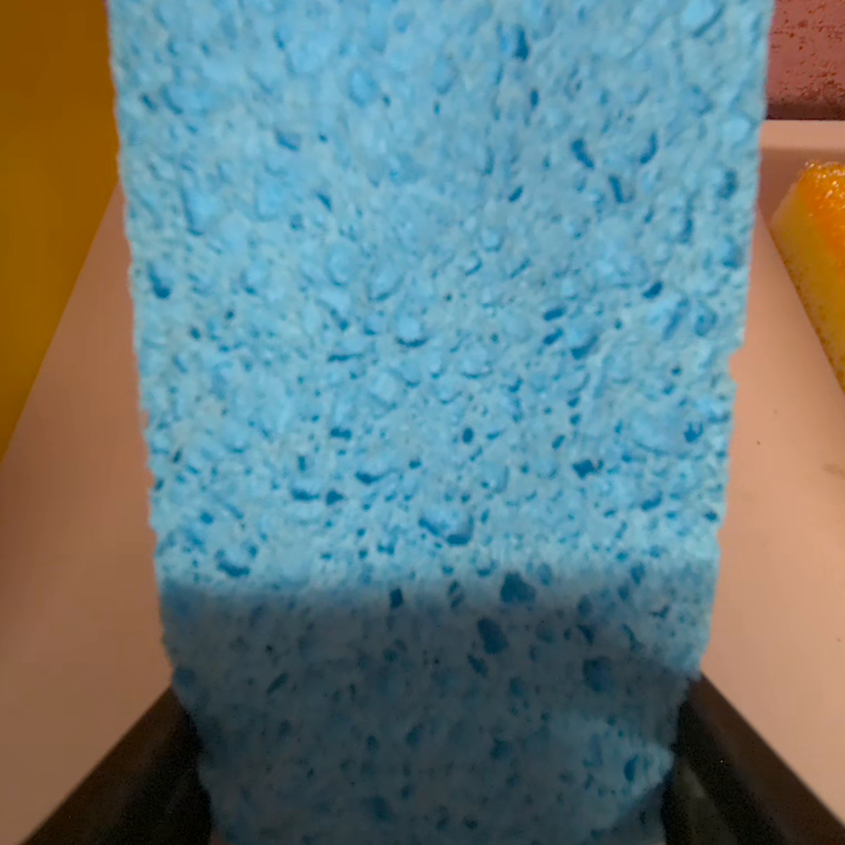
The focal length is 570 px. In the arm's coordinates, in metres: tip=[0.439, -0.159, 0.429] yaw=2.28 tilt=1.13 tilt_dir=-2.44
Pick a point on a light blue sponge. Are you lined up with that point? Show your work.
Light blue sponge: pixel (422, 289)
Spot straight below the gripper: (437, 677)
Gap right in the picture ≈ -0.003 m
Gap up in the picture ≈ 0.027 m
Picture right, in the arm's axes = (cos(yaw), sin(yaw)) = (cos(2.28), sin(2.28)) = (-0.651, 0.759)
Picture up, in the arm's axes = (-sin(yaw), cos(yaw)) = (-0.759, -0.651)
Move = gap right × picture right + gap up × picture up = -0.003 × (-0.651, 0.759) + 0.027 × (-0.759, -0.651) = (-0.019, -0.020) m
Goal = tip + move = (0.439, -0.159) + (-0.019, -0.020) = (0.420, -0.179) m
Length of the move = √((-0.019)² + (-0.020)²) = 0.028 m
Lined up (within 0.02 m)? 0.028 ≥ 0.02, so no
